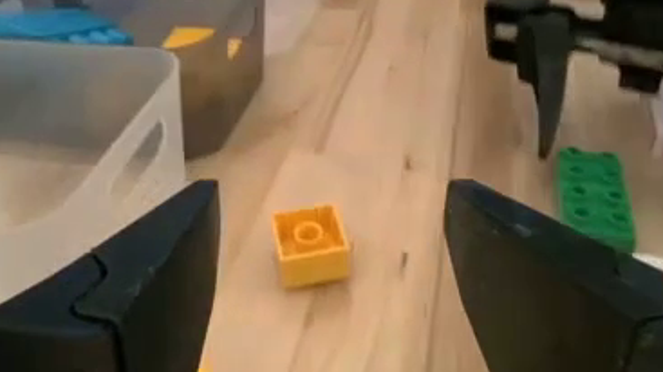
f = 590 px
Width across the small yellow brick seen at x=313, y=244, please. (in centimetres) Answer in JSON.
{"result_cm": 3.4}

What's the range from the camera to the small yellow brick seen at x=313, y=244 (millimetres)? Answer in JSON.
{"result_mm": 271}

